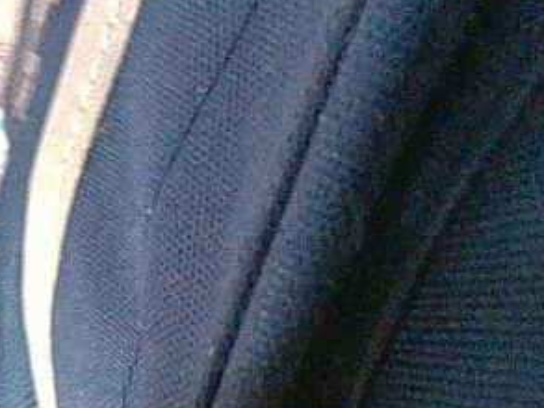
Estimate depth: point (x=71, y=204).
98 mm
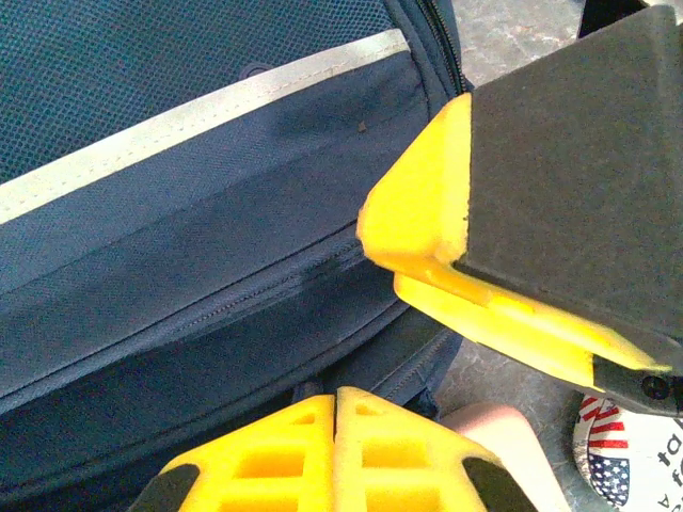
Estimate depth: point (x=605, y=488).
199 mm
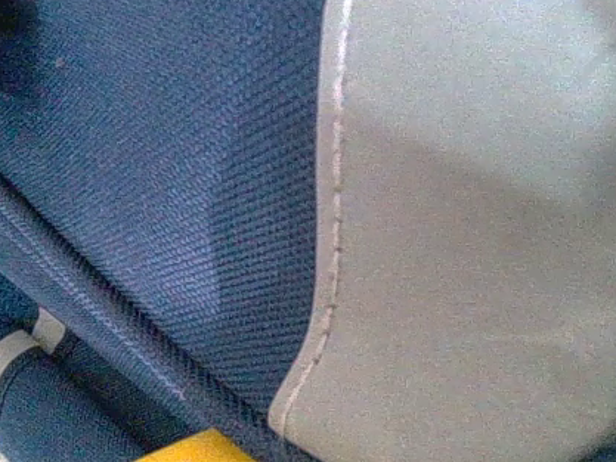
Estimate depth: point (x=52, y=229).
106 mm
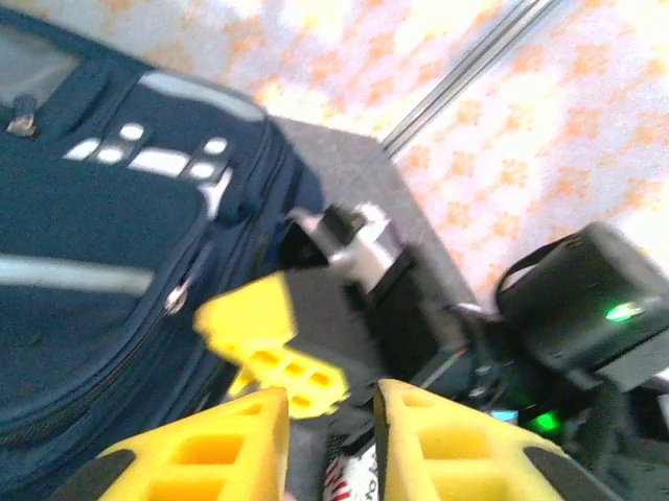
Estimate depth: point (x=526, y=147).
694 mm
